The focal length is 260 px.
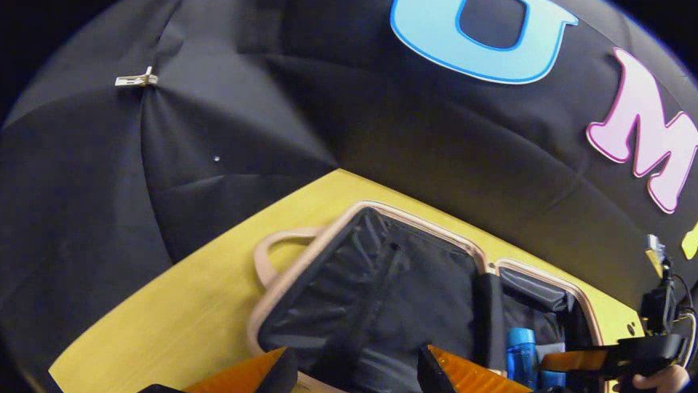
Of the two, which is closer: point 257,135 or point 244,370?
point 244,370

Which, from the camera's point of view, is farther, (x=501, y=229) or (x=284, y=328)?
(x=501, y=229)

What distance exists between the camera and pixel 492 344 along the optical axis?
0.627ft

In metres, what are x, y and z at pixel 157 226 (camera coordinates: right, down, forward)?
(-0.437, 0.055, 0.461)

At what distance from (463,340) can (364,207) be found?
24.2 cm

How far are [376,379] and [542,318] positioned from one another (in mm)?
314

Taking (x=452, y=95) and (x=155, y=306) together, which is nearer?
(x=155, y=306)

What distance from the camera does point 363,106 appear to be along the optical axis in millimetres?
456

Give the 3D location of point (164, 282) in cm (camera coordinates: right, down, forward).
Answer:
(-22.6, 10.4, 23.4)

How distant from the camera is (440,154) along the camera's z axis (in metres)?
0.45

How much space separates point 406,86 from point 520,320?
0.46 meters

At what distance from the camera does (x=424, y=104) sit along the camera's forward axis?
40.0 centimetres

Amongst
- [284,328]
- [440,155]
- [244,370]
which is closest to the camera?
[244,370]

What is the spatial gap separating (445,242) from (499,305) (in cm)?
13.5

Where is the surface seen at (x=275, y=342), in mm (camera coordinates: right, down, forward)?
(-63, 133, 171)

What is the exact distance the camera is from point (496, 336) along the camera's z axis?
20.0cm

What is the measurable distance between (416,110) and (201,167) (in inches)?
17.85

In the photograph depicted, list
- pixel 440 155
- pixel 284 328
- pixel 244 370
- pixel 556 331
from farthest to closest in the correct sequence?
pixel 440 155 > pixel 556 331 > pixel 284 328 > pixel 244 370

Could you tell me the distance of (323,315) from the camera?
8.42 inches

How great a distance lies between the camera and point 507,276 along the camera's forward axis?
0.31 m

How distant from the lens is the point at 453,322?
232 mm

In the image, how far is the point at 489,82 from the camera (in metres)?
0.32

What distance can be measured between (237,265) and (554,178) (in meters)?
0.53
